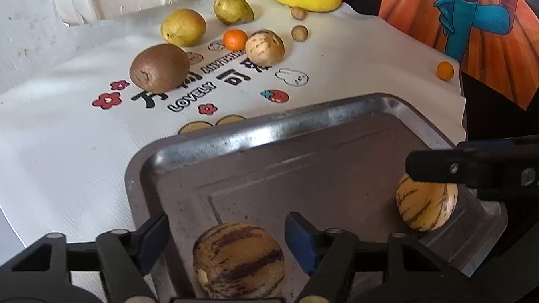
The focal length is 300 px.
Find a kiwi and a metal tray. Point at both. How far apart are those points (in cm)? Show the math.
Kiwi: at (159, 67), depth ~ 27.8 cm
Metal tray: at (303, 124), depth ~ 26.6 cm
Difference across the image ~ 14.8 cm
Depth difference = 27.8 - 26.6 = 1.2 cm
Straight-line distance = sqrt(difference across the image**2 + depth difference**2) = sqrt(14.8**2 + 1.2**2) = 14.8 cm
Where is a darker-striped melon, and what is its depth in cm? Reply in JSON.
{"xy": [239, 262], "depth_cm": 12.7}
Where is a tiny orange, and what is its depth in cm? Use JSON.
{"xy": [444, 70], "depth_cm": 40.1}
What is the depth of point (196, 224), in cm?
19.2
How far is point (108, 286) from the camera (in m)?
0.07
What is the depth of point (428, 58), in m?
0.48
